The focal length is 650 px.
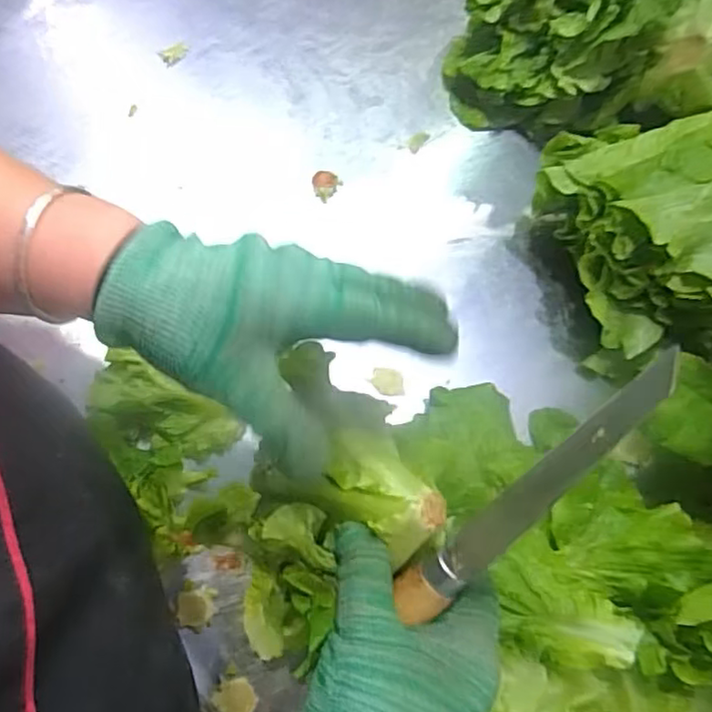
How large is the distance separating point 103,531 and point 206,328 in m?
0.092

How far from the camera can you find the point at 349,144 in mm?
546

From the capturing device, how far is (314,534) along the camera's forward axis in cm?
30.0

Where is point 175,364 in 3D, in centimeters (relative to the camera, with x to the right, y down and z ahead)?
(-7.3, 0.4, 25.2)

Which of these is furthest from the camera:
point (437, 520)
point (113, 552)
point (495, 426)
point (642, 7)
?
point (642, 7)

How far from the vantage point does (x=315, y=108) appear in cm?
55.5

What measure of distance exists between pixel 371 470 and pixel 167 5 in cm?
49.4

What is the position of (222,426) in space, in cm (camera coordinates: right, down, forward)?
(-9.4, 5.0, 43.7)

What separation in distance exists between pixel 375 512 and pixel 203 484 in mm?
187

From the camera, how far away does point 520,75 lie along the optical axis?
53.1 centimetres

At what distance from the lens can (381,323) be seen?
265 millimetres

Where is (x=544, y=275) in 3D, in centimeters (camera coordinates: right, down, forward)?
(13.5, -5.8, 52.1)

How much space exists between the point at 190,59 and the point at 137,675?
0.504 metres

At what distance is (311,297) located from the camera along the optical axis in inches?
10.20

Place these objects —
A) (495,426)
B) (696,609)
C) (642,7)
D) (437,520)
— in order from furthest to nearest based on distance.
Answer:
(642,7), (495,426), (696,609), (437,520)

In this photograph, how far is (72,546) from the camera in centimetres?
22.2

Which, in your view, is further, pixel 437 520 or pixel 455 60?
pixel 455 60

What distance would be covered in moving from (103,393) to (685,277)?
0.379 metres

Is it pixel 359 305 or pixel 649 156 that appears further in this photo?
pixel 649 156

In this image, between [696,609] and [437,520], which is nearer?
[437,520]

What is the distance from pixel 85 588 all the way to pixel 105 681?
0.108 ft

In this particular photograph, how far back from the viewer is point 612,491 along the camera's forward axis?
1.457 feet

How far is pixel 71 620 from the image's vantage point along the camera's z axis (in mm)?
209
